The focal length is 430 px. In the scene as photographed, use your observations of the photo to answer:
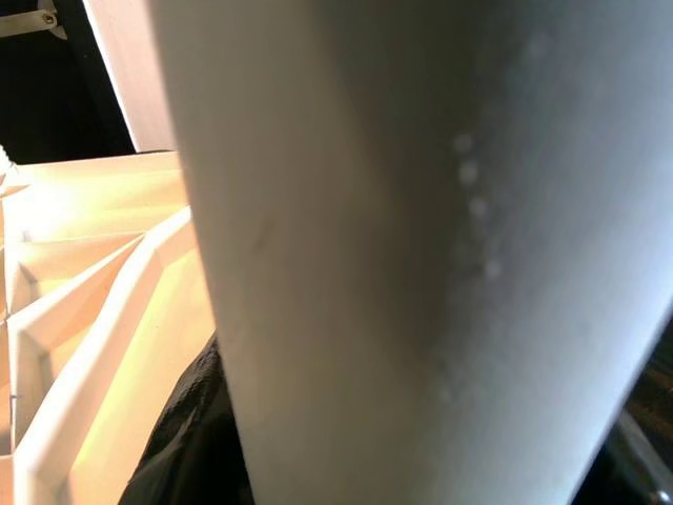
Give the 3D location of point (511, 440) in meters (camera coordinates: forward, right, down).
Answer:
(0.057, 0.024, 0.027)

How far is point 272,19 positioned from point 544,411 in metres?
0.06

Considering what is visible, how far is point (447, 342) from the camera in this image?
50 millimetres

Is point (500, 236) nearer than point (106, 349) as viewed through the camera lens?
Yes

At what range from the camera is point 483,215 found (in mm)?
45

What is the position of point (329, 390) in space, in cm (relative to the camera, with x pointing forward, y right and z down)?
(5.5, -0.1, 1.9)

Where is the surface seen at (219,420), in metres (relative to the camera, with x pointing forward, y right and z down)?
(0.062, -0.017, 0.026)

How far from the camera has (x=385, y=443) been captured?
57 millimetres

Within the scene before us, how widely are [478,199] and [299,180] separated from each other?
0.76 inches

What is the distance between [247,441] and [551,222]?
5.1 cm

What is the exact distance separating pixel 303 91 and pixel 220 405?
4.7 cm

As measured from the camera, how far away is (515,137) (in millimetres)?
42

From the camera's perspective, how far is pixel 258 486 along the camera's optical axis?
63 mm

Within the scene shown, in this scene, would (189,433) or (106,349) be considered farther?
(106,349)

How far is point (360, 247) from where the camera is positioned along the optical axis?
0.05 m

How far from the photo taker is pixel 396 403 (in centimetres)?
5.4

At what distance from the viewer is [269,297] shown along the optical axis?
0.174ft

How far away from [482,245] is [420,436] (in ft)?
0.09

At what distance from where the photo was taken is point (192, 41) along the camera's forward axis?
45mm

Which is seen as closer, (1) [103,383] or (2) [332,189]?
(2) [332,189]

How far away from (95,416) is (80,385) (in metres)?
0.02
